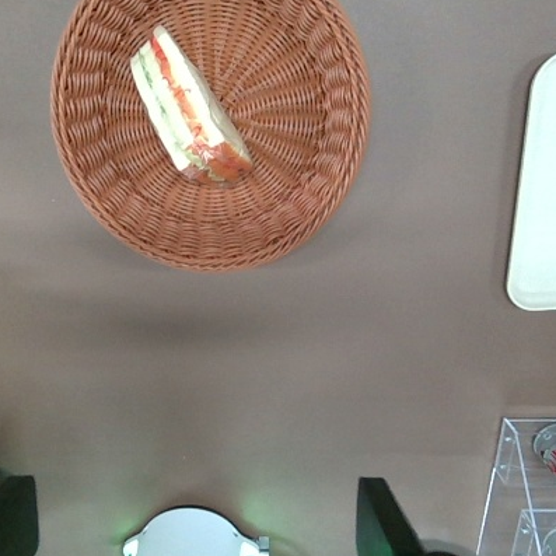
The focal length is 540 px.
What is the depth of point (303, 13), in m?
0.479
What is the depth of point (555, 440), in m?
0.656
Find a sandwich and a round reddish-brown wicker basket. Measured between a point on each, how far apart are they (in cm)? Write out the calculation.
Sandwich: pixel (202, 142), depth ≈ 43.8 cm
Round reddish-brown wicker basket: pixel (268, 34), depth ≈ 50.5 cm
Offset in the image plane ≈ 13.5 cm
Depth offset = 50.5 - 43.8 = 6.7 cm
Straight-line distance = sqrt(offset in the image plane^2 + depth offset^2) = sqrt(13.5^2 + 6.7^2) = 15.1 cm
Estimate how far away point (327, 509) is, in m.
0.730
